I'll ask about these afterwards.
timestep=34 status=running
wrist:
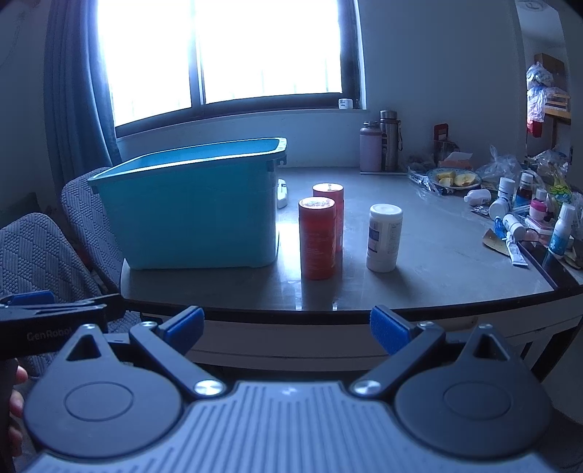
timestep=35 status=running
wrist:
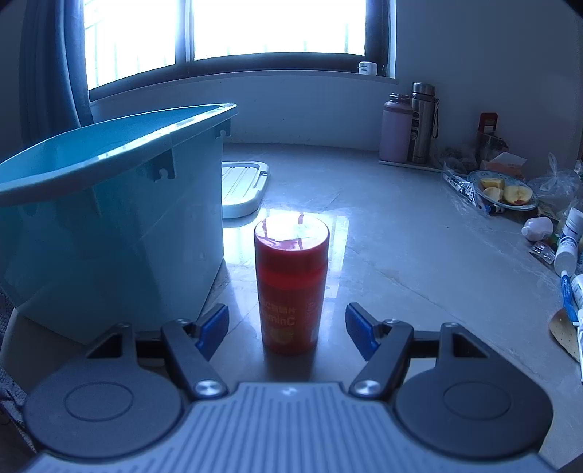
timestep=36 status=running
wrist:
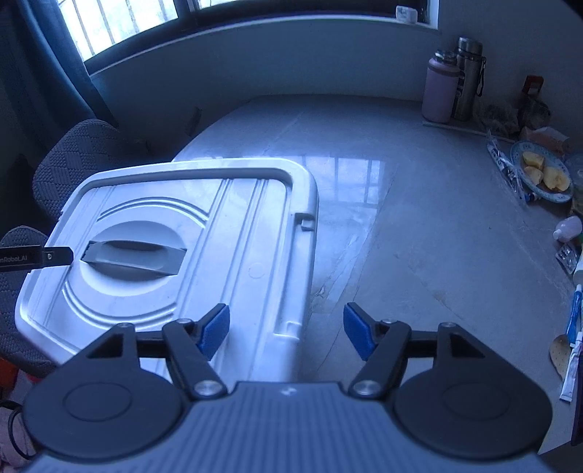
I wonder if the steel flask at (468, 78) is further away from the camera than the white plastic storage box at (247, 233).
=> Yes
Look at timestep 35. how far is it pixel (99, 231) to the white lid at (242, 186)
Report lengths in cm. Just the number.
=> 37.1
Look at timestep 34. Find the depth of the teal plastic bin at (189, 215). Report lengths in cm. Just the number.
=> 35.3
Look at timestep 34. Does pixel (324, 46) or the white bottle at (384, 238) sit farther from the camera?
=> pixel (324, 46)
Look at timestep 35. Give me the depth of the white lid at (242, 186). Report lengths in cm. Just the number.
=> 46.1
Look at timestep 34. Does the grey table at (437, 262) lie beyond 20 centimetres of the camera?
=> Yes
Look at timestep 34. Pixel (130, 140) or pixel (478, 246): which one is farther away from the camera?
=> pixel (130, 140)
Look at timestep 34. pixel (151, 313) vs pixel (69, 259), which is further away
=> pixel (69, 259)
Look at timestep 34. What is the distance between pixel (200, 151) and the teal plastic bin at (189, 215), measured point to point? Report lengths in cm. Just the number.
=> 21.0
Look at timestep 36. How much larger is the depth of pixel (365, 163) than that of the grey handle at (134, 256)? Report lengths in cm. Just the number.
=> 29.5
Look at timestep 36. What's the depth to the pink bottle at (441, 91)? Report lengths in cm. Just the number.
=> 49.8
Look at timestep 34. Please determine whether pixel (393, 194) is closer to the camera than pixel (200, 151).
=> No
